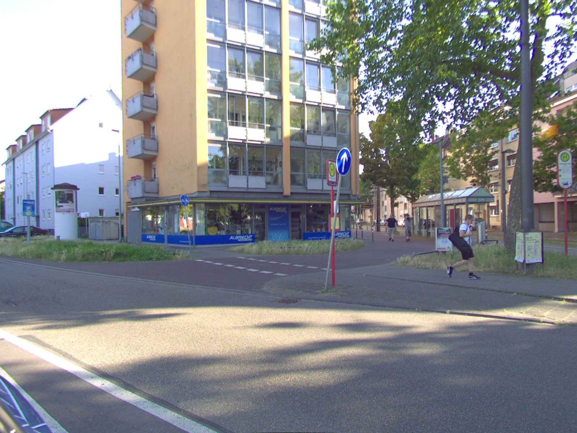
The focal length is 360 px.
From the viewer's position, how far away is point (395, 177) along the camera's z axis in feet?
102

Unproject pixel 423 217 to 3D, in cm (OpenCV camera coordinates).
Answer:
(989, 8, 2626)

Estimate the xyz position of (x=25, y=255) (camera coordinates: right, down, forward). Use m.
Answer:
(-12.46, 1.79, 17.32)

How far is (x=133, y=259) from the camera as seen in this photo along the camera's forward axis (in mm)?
15043

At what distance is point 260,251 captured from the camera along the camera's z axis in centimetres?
1784

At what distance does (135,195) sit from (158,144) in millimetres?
3631

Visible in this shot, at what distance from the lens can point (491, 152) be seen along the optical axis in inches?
1738

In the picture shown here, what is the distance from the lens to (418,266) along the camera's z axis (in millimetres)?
12166

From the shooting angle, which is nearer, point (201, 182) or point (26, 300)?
point (26, 300)

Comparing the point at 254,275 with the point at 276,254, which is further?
the point at 276,254

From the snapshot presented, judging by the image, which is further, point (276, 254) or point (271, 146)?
point (271, 146)

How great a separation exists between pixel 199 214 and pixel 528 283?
1684cm

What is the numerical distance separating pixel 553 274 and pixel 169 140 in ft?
68.7

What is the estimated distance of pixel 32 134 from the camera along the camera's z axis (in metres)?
52.1

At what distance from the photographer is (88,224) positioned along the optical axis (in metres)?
34.0

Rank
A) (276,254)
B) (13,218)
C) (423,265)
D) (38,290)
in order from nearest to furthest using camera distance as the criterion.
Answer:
(38,290), (423,265), (276,254), (13,218)

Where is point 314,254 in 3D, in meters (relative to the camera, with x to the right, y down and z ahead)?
(1.25, 1.77, 17.32)

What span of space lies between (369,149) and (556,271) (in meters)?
23.7

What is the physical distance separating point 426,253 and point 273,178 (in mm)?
10816

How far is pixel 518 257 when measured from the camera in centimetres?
1177

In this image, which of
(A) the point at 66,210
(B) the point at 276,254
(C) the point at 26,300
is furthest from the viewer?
(A) the point at 66,210

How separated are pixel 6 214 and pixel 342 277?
7723 centimetres

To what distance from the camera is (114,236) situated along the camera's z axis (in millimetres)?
32488
